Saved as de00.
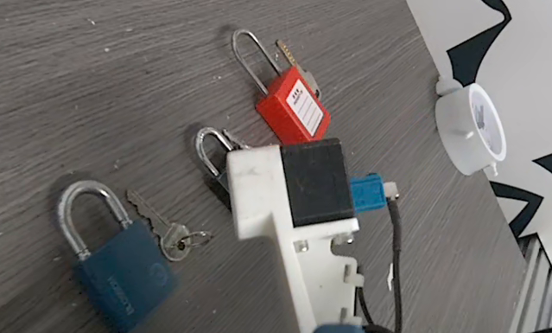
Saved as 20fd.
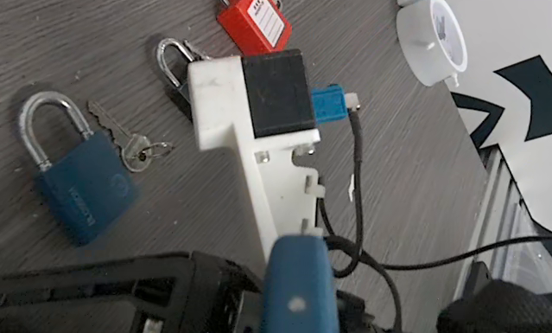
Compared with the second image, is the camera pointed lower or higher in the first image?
higher
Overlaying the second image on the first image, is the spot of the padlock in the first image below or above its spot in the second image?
below
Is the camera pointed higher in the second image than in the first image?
no
